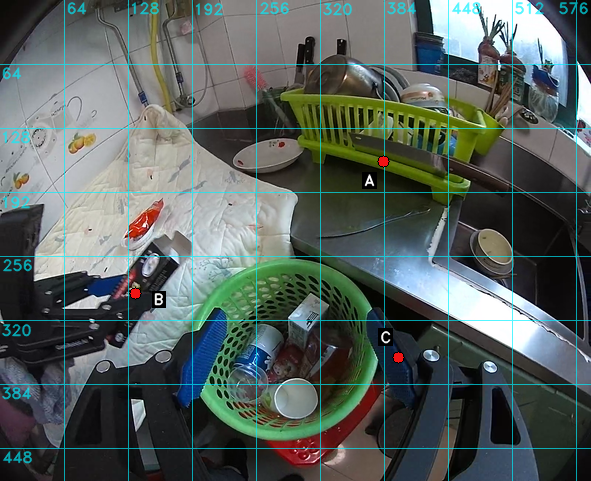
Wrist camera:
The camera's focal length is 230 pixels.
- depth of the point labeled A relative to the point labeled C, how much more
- about 30.4 centimeters
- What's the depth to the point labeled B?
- about 16.7 centimeters
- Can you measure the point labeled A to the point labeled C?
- about 38.9 centimeters
